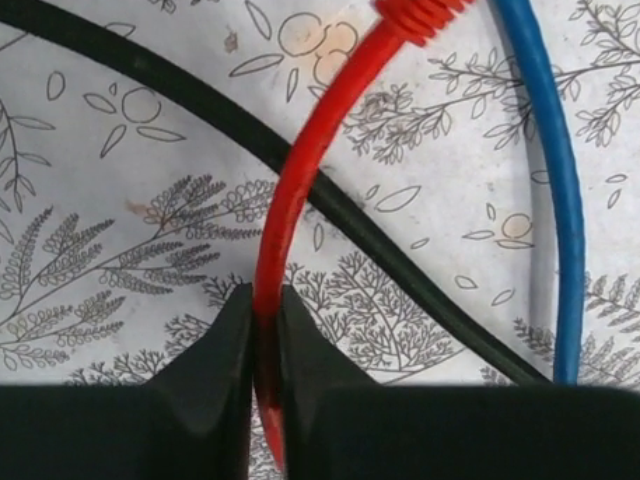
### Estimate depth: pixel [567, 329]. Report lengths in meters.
0.160 meters

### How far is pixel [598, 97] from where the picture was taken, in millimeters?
139 millimeters

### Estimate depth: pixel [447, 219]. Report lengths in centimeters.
14.9 centimeters

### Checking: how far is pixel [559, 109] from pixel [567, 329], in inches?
2.3 inches

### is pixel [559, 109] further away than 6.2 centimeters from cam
yes

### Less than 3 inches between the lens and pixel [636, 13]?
no

